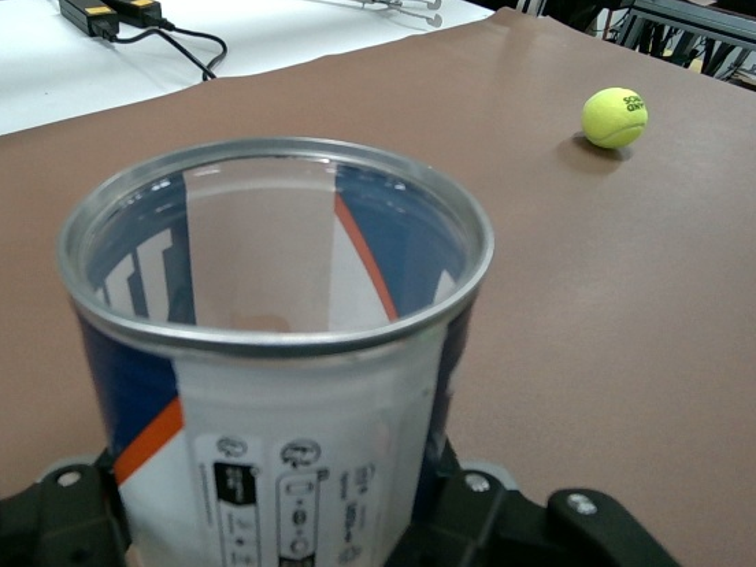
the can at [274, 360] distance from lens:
7.8 centimetres
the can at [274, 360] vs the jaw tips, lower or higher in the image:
higher
